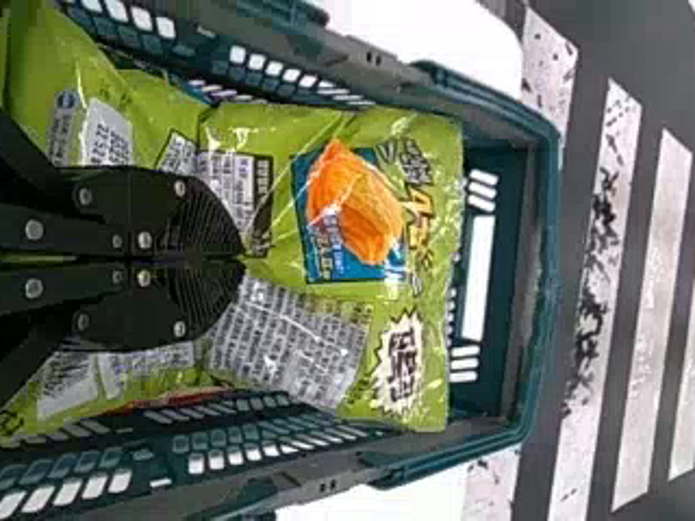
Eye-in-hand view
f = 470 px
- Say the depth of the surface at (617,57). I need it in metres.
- 2.20 m
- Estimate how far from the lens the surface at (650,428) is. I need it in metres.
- 2.84 m
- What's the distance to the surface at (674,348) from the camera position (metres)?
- 2.99 m
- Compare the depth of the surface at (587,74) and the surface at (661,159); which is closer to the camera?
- the surface at (587,74)
